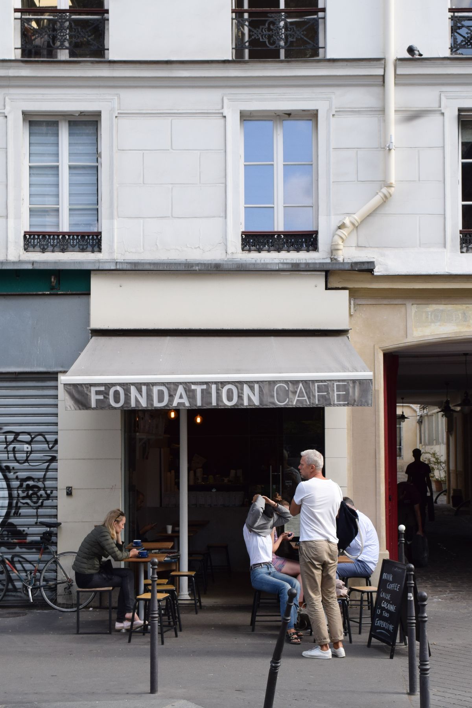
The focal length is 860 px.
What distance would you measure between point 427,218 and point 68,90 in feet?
16.3

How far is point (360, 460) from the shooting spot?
11062mm

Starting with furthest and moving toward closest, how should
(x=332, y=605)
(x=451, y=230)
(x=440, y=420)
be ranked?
(x=440, y=420)
(x=451, y=230)
(x=332, y=605)

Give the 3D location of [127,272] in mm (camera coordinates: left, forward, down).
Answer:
(1398, 10992, -1044)

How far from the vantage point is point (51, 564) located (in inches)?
429

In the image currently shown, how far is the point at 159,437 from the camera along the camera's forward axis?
12.2 m

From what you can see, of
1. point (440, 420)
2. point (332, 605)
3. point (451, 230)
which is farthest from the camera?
point (440, 420)

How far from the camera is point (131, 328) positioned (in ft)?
35.9

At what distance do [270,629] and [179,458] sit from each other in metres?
3.06

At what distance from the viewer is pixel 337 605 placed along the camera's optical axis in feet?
27.2

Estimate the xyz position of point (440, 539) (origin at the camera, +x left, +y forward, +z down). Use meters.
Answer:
(-4.53, 18.91, 4.09)

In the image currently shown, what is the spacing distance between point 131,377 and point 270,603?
345cm

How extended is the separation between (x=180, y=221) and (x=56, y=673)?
19.1 ft

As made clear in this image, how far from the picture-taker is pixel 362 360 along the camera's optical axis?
33.6 ft

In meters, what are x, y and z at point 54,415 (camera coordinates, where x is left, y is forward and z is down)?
(2.35, 11.12, 0.80)

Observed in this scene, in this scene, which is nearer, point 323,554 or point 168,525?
point 323,554

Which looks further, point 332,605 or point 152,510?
point 152,510

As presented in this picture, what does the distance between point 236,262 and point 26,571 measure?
4.77 meters

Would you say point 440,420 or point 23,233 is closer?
point 23,233

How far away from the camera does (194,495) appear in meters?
13.0

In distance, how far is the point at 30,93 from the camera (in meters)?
11.1

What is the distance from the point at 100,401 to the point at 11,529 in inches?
106

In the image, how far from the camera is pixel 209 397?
373 inches
